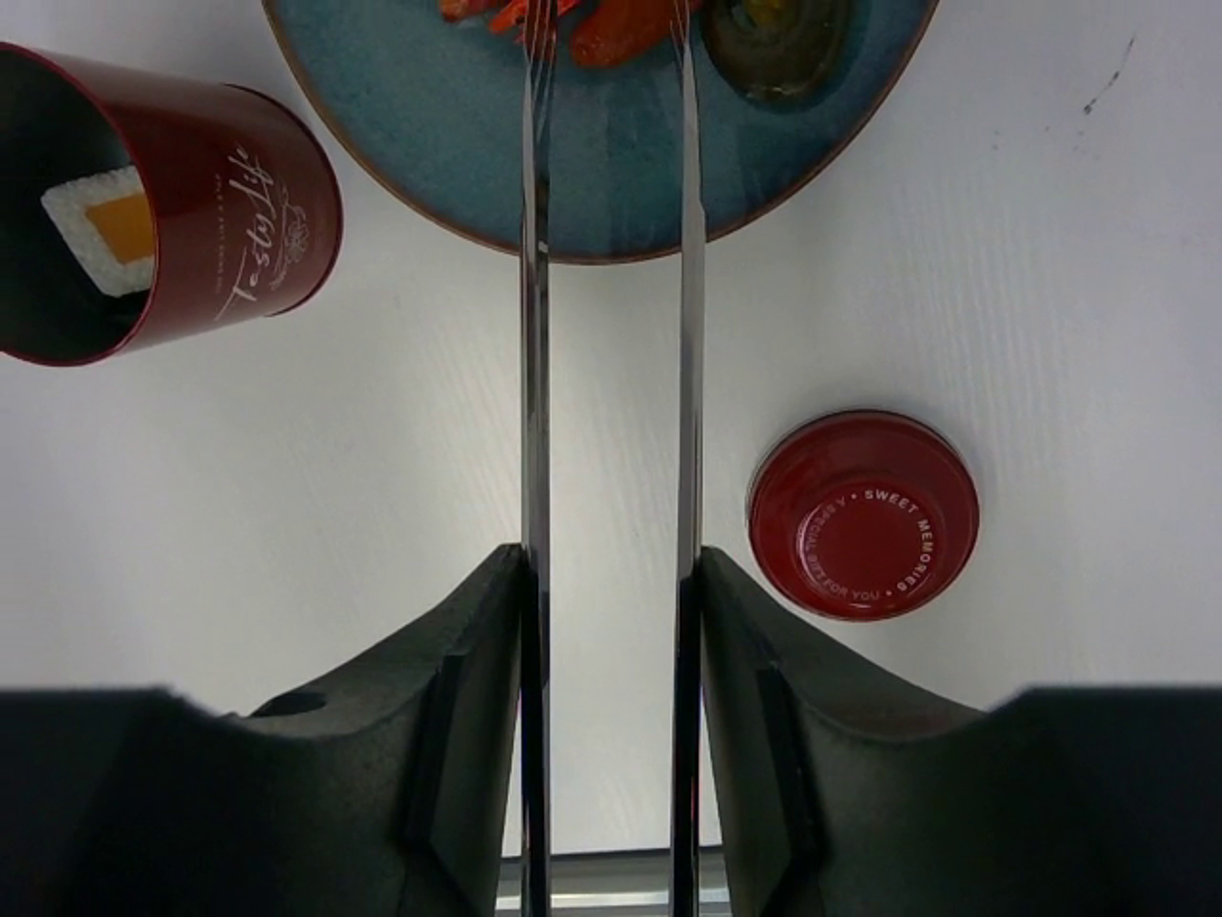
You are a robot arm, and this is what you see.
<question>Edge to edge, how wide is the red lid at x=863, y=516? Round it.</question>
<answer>8 cm</answer>
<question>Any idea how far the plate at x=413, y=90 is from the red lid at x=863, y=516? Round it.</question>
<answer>21 cm</answer>
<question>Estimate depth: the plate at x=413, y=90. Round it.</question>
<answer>25 cm</answer>
